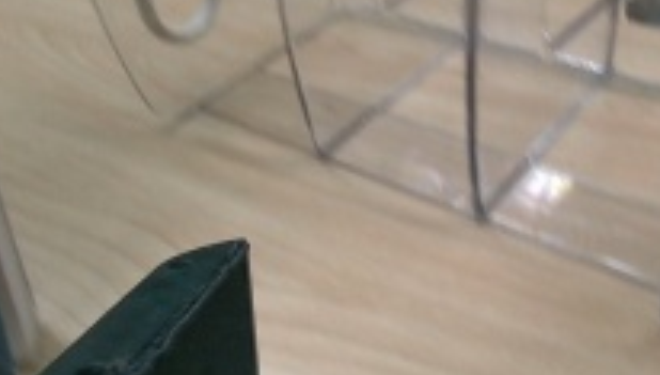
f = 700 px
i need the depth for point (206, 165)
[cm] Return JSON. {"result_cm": 31.3}
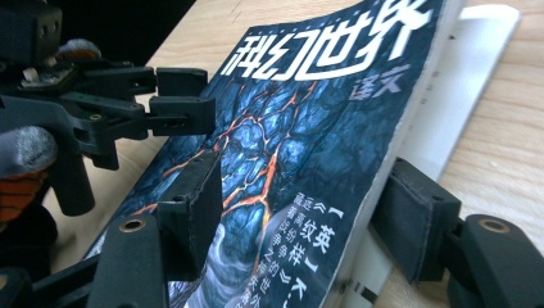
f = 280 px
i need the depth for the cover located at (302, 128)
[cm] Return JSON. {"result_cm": 13.7}
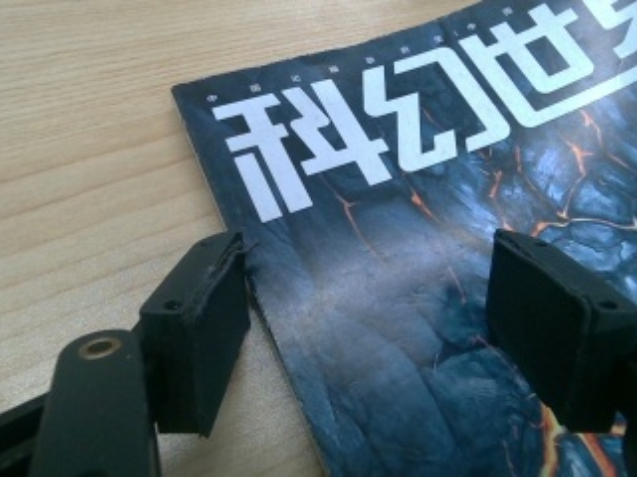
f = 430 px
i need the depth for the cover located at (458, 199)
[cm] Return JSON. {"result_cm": 11.8}
